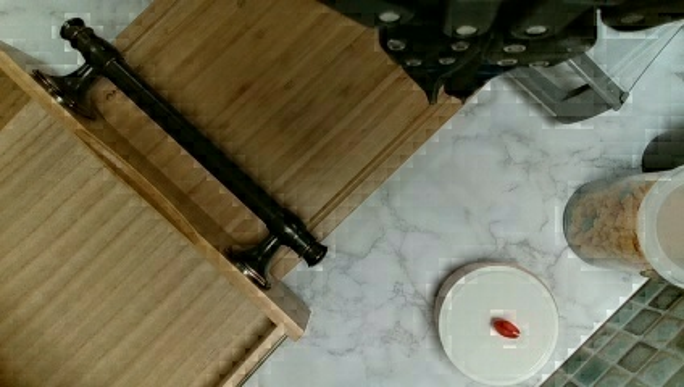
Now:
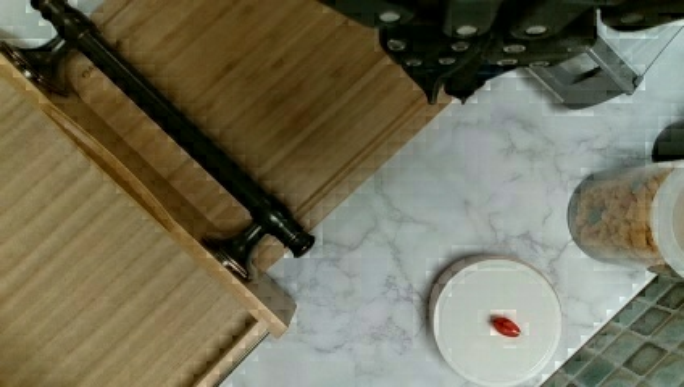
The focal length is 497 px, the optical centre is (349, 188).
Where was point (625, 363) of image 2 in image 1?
[618, 361]
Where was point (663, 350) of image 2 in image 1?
[654, 349]
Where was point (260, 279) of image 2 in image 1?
[276, 287]
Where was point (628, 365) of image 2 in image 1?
[621, 363]
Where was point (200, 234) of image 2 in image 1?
[223, 246]
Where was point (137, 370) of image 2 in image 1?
[163, 373]
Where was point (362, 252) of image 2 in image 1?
[370, 260]
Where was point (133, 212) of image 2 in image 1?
[157, 225]
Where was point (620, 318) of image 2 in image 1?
[614, 319]
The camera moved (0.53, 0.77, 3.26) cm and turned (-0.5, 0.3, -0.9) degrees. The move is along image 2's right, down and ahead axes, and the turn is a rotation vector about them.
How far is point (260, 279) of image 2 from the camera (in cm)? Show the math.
Match in image 1: (276, 287)
Lens distortion: small
With the camera's turn undone = (276, 287) rotated by (0.5, -0.3, 0.9) degrees = (272, 281)
Shift in x = 272 - 260 = 12 px
Pixels from centre = 272 - 349 = -77 px
Depth = (focal length × move right - pixels from centre × move ahead) / shift = (497 × 0.53 - (-77) × 3.26) / 12 = (263.41 - (-251.02)) / 12 = 514.43 / 12 = 42.9 cm
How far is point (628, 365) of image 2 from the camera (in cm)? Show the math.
Match in image 1: (621, 363)
Lens distortion: small
With the camera's turn undone = (621, 363) rotated by (0.5, -0.3, 0.9) degrees = (614, 362)
Shift in x = 614 - 628 = -14 px
Pixels from centre = 614 - 349 = 265 px
Depth = (focal length × move right - pixels from centre × move ahead) / shift = (497 × 0.53 - 265 × 3.26) / (-14) = (263.41 - 863.9) / (-14) = -600.49 / (-14) = 42.9 cm
